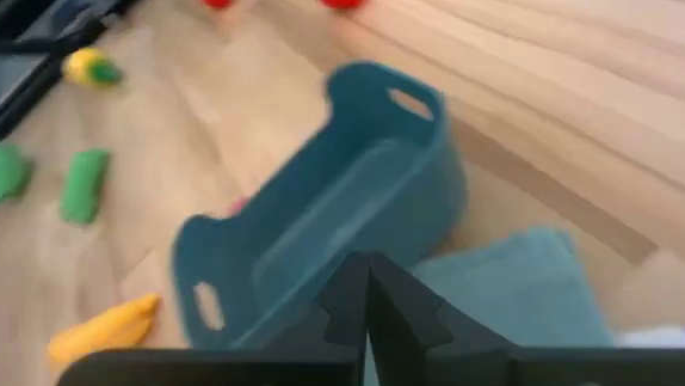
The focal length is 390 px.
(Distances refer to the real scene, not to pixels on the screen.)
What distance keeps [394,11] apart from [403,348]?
295 mm

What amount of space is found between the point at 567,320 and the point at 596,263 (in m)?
0.036

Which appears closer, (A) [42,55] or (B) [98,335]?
(B) [98,335]

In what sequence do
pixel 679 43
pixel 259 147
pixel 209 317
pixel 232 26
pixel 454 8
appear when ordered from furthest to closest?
pixel 232 26 → pixel 259 147 → pixel 454 8 → pixel 209 317 → pixel 679 43

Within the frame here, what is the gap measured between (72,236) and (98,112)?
0.184m

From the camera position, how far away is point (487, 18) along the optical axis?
0.852 feet

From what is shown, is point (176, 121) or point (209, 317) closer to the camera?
point (209, 317)

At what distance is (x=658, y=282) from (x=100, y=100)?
1.930 ft

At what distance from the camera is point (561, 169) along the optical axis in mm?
195

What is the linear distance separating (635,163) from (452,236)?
3.51 inches

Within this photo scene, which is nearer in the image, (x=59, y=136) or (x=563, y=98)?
(x=563, y=98)

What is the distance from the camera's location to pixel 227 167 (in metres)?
0.317

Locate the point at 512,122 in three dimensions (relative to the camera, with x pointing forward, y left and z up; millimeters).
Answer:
(219, -95, 39)

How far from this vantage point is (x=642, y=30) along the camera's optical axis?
0.208 m

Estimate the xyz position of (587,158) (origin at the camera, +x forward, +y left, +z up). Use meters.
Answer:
(0.192, -0.121, 0.017)

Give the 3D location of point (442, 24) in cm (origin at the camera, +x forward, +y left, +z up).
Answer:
(27.7, -7.1, 11.9)

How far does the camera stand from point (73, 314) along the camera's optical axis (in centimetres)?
32.6

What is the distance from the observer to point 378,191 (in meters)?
0.227

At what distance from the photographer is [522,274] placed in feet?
0.546

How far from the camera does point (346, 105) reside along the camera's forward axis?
0.736ft

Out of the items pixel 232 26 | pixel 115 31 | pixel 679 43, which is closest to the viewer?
pixel 679 43

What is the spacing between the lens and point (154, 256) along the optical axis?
31.0 cm

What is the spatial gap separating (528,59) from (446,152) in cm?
11.7
